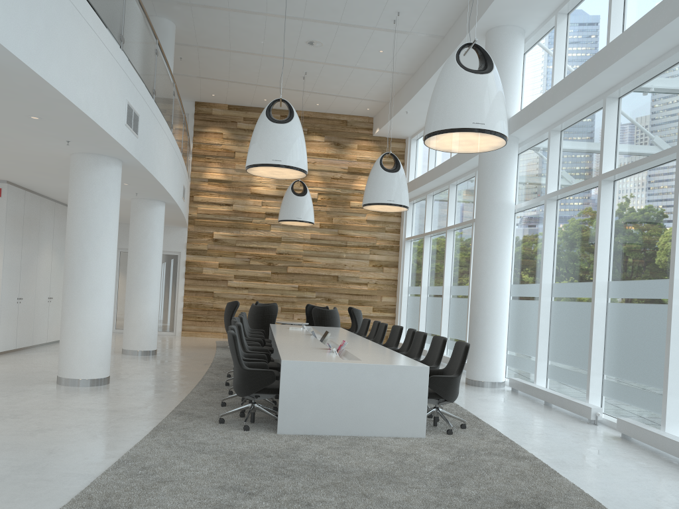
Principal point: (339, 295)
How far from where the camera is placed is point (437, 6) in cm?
1055

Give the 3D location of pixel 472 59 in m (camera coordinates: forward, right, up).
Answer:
(11.46, 2.59, 4.59)

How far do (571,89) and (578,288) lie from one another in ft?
9.03

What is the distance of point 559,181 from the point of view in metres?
9.23

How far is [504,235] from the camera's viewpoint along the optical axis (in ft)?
32.7

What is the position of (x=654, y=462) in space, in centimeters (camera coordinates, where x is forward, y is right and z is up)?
(555, 297, -158)

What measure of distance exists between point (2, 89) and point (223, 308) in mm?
11701

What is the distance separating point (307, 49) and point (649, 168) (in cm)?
820

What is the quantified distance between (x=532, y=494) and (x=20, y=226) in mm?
10279

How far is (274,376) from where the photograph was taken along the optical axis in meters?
5.89

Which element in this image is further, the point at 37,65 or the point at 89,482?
the point at 37,65

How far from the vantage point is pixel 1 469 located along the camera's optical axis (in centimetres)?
426

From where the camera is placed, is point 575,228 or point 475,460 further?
point 575,228

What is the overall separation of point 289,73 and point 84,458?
11.7 meters

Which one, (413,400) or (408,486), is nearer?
(408,486)

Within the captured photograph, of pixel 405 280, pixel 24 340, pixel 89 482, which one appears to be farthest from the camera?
pixel 405 280

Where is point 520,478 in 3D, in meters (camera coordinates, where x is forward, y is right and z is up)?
(4.75, 1.46, -1.48)

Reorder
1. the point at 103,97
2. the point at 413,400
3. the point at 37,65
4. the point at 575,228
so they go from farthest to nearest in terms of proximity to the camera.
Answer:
the point at 575,228
the point at 103,97
the point at 413,400
the point at 37,65

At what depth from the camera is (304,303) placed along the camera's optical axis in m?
17.1

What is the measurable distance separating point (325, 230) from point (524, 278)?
7.92m

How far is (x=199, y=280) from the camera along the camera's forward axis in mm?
16790

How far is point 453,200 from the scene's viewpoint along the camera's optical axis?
1400 cm

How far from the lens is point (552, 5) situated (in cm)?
923
